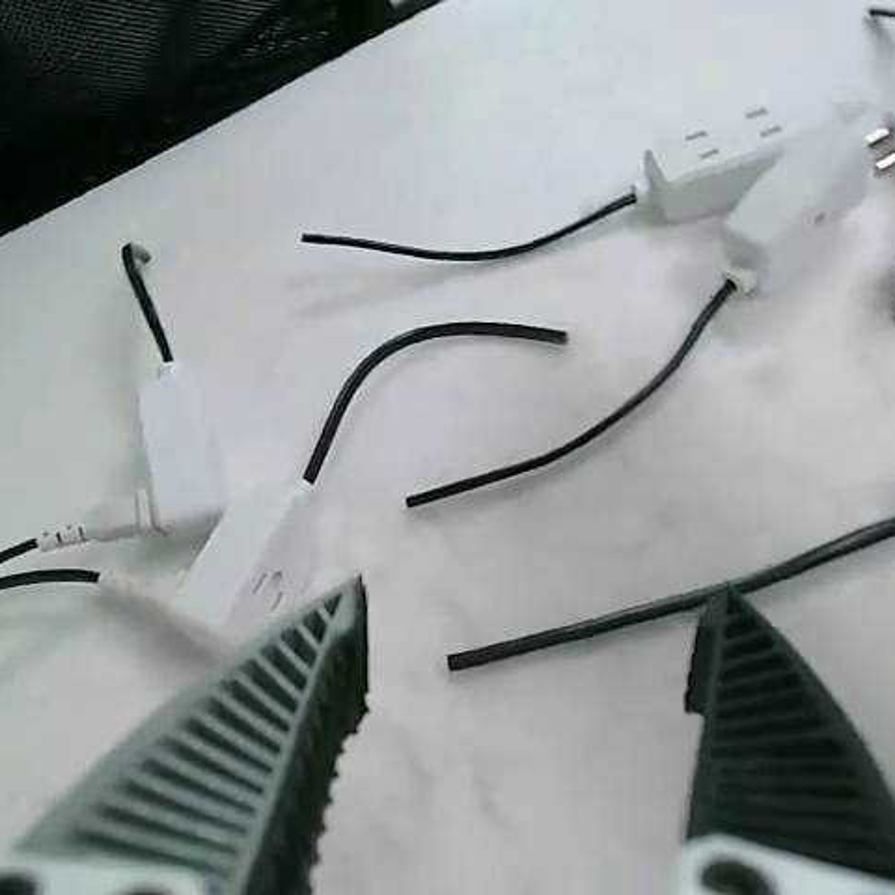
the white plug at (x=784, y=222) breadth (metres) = 0.027
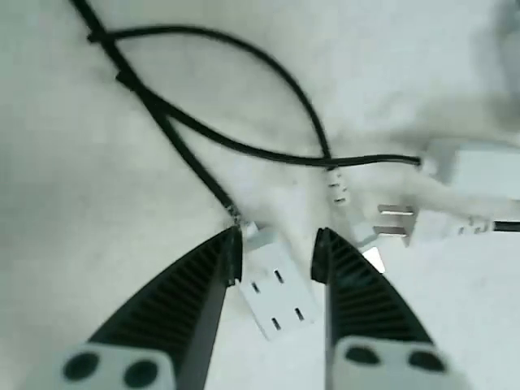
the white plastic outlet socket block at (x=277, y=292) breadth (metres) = 0.027
